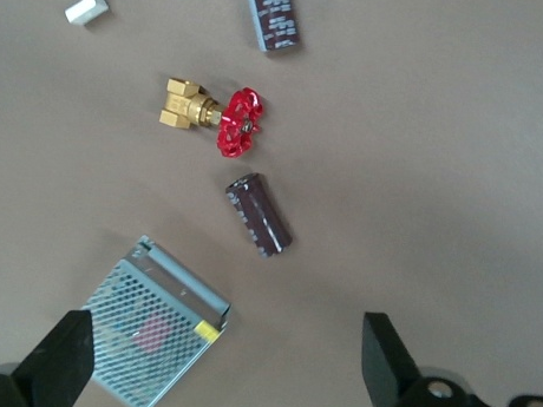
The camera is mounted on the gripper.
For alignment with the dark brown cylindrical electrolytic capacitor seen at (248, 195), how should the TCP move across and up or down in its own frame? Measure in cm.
Move the gripper 0.4cm to the right and 2.3cm up.
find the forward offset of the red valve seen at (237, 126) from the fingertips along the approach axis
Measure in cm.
About 16.1cm along the axis.
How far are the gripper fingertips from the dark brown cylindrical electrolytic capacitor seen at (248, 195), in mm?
Something like 186mm.
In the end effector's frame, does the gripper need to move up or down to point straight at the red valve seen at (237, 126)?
In the tool frame, pointing straight at the red valve seen at (237, 126) requires the gripper to move up.
